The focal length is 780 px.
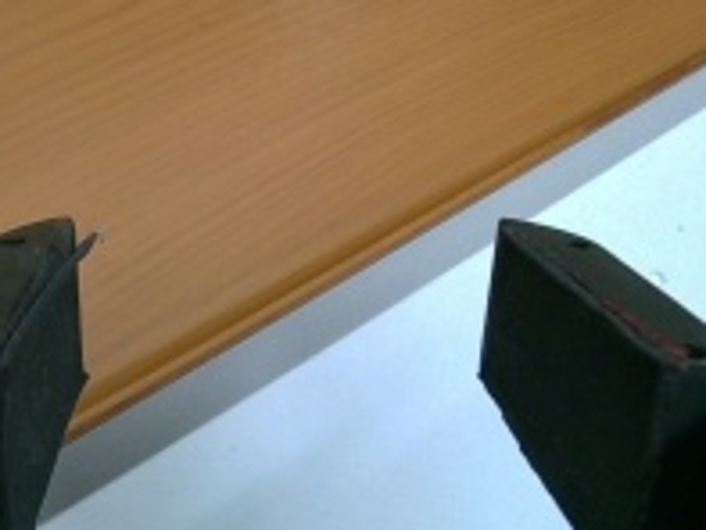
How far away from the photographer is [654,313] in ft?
0.28

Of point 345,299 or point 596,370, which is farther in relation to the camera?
point 345,299

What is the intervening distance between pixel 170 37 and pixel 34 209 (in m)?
0.06

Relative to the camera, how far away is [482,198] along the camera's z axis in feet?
0.62

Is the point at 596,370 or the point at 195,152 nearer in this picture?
the point at 596,370

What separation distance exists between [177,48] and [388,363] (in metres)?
0.10

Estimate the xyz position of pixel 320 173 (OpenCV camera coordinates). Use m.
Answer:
(-0.008, -0.022, 0.188)

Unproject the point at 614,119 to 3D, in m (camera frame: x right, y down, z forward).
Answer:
(0.066, -0.038, 0.215)

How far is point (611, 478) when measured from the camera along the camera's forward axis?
0.277 feet

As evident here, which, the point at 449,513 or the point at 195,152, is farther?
the point at 195,152

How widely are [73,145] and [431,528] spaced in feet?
0.37

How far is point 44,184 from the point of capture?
0.539 feet

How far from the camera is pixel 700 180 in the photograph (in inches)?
9.01

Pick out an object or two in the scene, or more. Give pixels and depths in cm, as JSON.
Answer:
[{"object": "wooden tray", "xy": [170, 26], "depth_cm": 19.7}]

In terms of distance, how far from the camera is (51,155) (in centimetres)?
16.8

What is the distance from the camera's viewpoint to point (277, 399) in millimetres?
160

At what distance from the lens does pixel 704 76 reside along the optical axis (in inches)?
9.84

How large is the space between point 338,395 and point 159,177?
0.06 metres
